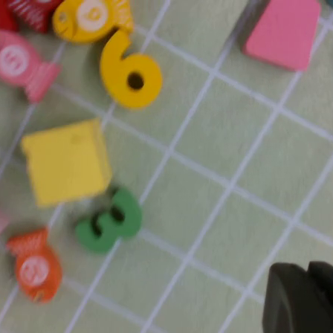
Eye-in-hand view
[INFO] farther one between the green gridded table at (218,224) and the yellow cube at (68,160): green gridded table
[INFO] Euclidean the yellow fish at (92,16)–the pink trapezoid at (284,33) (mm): 96
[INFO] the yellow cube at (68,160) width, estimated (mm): 43
